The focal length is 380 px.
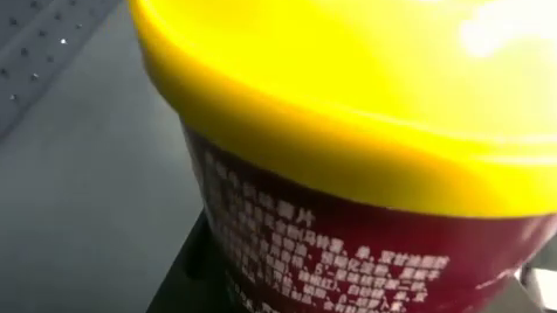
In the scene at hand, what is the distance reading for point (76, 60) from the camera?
0.354 m

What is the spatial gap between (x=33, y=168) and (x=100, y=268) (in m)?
0.097

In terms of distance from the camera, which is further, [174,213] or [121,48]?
[121,48]

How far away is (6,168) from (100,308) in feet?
0.424

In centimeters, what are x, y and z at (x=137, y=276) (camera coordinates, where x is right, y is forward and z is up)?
(-8.7, 23.7, -7.5)

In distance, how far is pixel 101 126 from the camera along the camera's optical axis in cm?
31.2

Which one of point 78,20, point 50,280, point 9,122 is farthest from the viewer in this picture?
point 78,20

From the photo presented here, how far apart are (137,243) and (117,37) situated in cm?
23.2

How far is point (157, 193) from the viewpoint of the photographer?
278mm

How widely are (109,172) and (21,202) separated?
0.057 m

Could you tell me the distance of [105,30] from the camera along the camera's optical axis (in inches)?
15.49

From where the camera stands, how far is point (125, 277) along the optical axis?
0.235 m

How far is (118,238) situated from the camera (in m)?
0.252

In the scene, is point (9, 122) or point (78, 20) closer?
point (9, 122)

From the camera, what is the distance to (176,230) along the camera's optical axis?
0.260m

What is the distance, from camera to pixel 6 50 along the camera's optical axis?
0.892ft

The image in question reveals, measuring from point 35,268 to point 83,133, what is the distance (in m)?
0.112

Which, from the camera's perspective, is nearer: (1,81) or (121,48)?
(1,81)

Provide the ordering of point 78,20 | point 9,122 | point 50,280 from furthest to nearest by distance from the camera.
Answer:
point 78,20
point 9,122
point 50,280

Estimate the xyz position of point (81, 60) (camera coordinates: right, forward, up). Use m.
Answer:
(-0.177, 0.358, 0.086)

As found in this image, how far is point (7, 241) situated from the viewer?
24.0cm

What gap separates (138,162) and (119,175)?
0.055 feet

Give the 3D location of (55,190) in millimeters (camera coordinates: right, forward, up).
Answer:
(-154, 269, -24)
